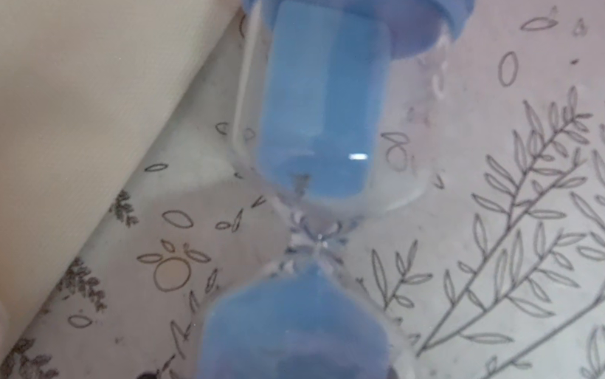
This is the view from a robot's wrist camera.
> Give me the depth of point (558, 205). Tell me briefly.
The camera is separated from point (558, 205) by 4.2 inches.
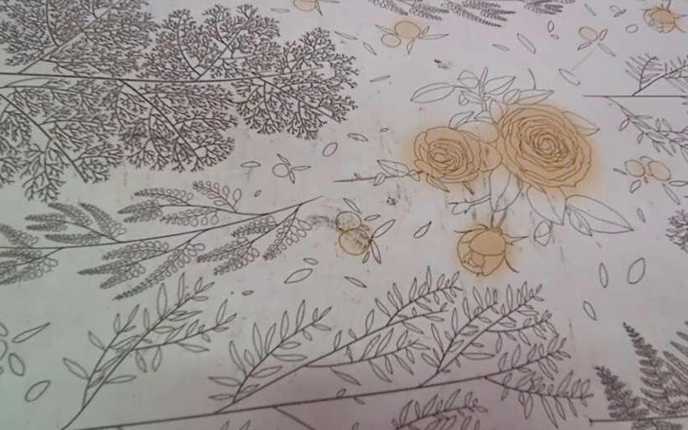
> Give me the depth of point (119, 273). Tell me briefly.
The camera is separated from point (119, 273) by 7.0 inches.
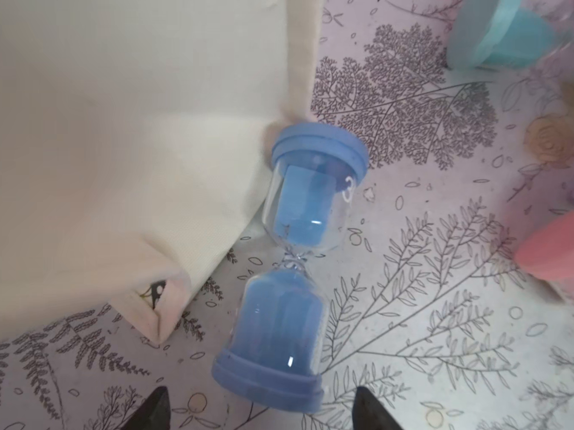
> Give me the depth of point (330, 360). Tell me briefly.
The camera is separated from point (330, 360) by 5.1 inches.
